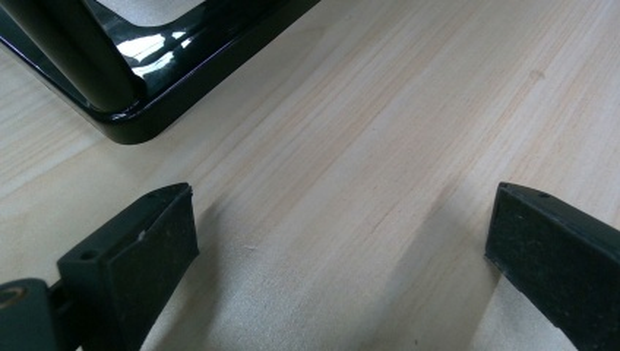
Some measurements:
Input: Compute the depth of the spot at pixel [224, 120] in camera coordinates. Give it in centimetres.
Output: 11.9
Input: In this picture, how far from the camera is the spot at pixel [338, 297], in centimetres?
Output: 9.2
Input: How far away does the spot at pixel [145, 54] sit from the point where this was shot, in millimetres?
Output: 116
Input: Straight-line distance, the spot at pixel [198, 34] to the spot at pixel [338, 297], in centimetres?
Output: 10.8
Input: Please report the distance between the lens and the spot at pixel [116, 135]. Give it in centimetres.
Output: 10.9
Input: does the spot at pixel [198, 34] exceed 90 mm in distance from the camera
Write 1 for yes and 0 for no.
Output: 1
